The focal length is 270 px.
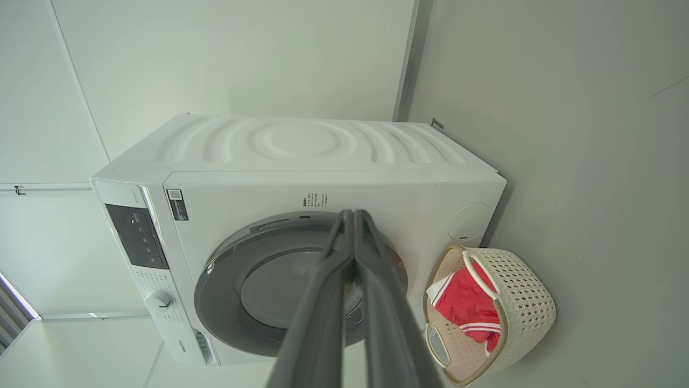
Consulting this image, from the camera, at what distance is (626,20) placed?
267 millimetres

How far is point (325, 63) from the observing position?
77.5cm

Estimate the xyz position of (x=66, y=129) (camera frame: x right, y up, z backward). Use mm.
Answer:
(-843, 261, -759)

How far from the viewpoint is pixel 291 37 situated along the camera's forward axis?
2.395 ft

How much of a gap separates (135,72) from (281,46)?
16.29 inches

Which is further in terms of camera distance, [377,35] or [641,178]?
[377,35]

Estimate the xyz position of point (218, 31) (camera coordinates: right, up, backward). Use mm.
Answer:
(-337, 492, -692)

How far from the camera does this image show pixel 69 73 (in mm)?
683

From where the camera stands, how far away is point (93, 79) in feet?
2.31

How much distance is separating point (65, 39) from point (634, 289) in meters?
1.24

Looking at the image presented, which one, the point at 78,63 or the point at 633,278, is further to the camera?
the point at 78,63

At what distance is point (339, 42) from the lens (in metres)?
0.75

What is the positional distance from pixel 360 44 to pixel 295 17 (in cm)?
19.2

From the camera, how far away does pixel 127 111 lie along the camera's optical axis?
0.77 metres

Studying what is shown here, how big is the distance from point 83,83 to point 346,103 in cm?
75.5

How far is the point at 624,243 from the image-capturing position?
287 mm

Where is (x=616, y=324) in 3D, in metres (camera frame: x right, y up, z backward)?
(0.318, -0.127, -0.294)

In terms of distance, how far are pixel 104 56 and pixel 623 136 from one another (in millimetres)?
1096

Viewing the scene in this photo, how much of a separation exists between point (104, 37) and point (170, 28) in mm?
175

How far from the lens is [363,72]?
80.6 centimetres
